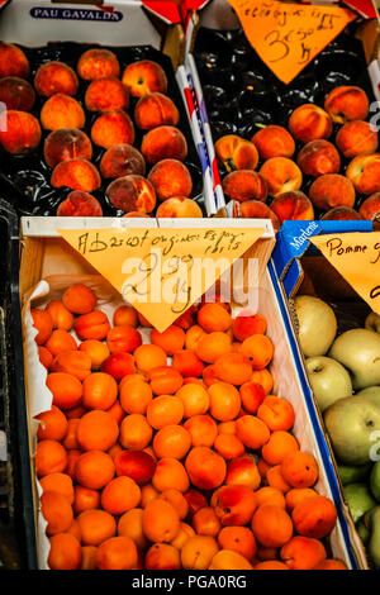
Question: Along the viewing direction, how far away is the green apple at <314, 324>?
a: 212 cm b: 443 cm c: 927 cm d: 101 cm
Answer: d: 101 cm

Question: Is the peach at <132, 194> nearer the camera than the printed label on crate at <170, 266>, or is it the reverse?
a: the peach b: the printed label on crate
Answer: b: the printed label on crate

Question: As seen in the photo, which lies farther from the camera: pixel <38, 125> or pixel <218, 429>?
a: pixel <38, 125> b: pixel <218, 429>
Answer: a: pixel <38, 125>

